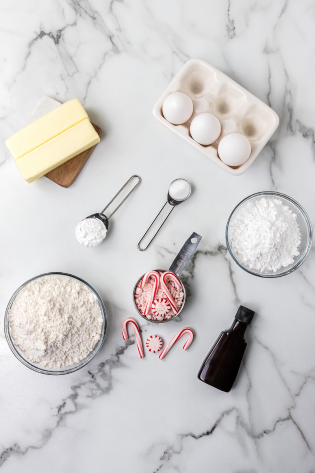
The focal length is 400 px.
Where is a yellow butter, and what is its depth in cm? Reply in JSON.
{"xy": [57, 150], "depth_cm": 57.0}
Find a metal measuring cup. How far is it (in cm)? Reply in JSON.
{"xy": [176, 271], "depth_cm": 59.2}
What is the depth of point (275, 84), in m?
0.605
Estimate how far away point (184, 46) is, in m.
0.603
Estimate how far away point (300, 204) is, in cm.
60.3
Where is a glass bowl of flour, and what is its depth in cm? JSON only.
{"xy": [55, 323], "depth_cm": 54.5}
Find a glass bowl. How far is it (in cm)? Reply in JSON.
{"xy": [65, 368], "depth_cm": 58.2}
